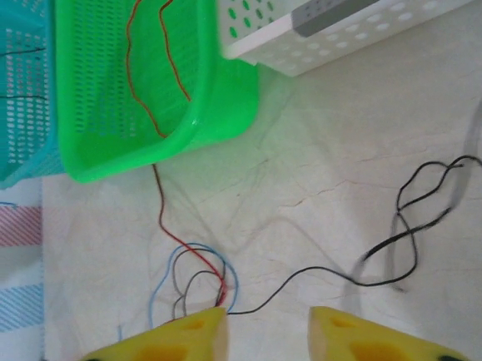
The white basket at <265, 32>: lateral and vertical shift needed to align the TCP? left 0.001 meters and up 0.077 meters
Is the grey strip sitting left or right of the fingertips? right
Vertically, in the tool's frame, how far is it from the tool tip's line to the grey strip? up 0.085 meters
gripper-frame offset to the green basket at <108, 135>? left 0.194 meters, down 0.033 meters and forward 0.330 meters
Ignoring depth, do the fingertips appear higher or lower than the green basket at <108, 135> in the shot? lower
